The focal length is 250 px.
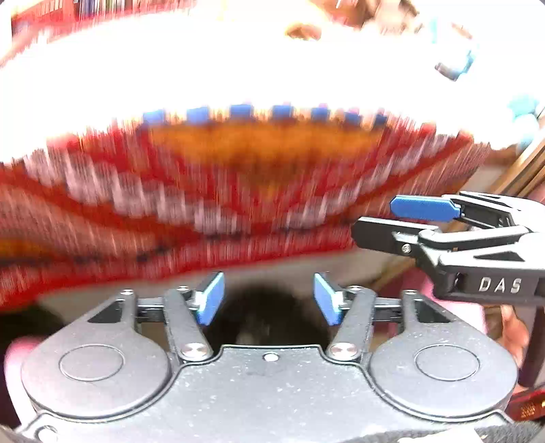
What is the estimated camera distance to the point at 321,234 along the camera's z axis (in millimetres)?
352

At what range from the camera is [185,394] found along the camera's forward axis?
0.043 metres

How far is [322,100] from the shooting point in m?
0.197

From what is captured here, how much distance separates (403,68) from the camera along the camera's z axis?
0.370m

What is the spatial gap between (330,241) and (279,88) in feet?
0.804

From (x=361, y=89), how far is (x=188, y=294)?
0.249 metres

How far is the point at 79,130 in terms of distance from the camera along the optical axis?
13.9cm

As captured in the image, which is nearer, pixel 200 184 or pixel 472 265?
pixel 472 265

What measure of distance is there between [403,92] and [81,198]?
38.1 centimetres

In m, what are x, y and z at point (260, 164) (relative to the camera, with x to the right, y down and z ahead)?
(-0.009, -0.045, 0.220)

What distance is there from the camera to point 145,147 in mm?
171

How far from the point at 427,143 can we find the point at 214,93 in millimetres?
238

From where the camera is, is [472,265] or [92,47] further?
[92,47]

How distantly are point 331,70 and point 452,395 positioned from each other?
306 millimetres

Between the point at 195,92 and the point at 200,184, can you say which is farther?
the point at 200,184

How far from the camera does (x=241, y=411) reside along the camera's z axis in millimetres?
40

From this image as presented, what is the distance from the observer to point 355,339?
0.064 meters

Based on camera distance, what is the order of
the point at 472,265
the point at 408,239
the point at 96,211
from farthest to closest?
1. the point at 96,211
2. the point at 408,239
3. the point at 472,265

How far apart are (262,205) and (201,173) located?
8.2 centimetres

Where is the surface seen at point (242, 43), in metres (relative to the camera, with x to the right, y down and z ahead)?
(-0.037, -0.225, 0.276)

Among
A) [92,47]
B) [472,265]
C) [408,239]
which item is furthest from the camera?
[92,47]

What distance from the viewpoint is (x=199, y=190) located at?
0.743 feet

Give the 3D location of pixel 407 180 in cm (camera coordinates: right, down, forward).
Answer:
(17.9, -4.6, 29.7)
